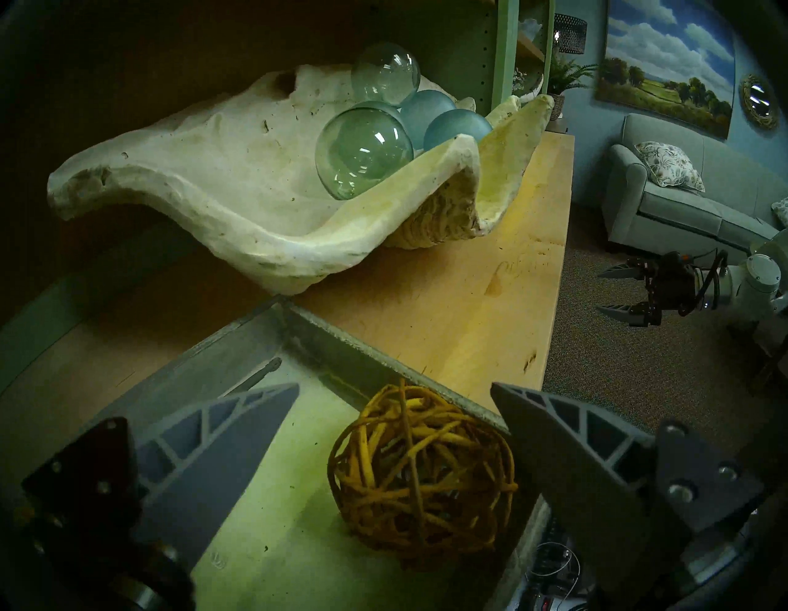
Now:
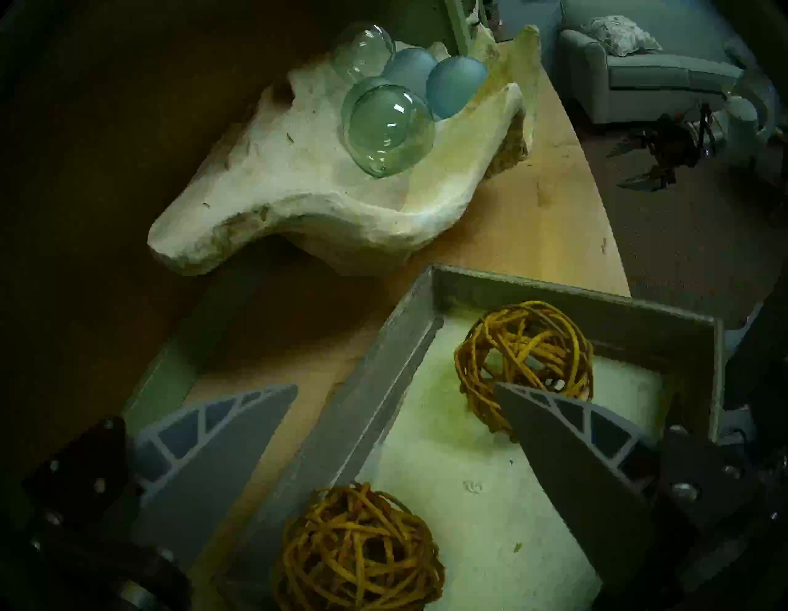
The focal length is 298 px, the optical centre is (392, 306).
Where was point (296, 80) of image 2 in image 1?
[304, 75]
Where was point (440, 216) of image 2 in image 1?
[317, 254]
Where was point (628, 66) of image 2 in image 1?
[664, 197]
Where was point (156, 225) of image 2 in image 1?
[71, 159]
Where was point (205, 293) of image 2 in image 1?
[123, 244]
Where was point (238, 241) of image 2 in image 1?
[84, 198]
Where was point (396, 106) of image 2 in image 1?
[377, 134]
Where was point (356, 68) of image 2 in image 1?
[375, 89]
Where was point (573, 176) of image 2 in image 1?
[538, 275]
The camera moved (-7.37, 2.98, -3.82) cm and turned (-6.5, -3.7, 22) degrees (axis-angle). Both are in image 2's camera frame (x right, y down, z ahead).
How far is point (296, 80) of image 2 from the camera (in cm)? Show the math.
Match in image 1: (304, 75)
Lens distortion: too large to triangulate
Depth by eye ≈ 36.3 cm
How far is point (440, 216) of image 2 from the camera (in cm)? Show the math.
Match in image 1: (317, 254)
Lens distortion: small
Corrected for the turn = (317, 254) rotated by (6.5, 3.7, -22) degrees = (315, 249)
Shift in x = 315 - 440 = -125 px
Pixels from centre = 315 - 392 = -77 px
Depth = (focal length · move right - pixels from centre · move ahead) / shift = (298 · (-7.37) - (-77) · (-3.82)) / (-125) = (-2196.26 - 294.14) / (-125) = -2490.4 / (-125) = 19.9 cm
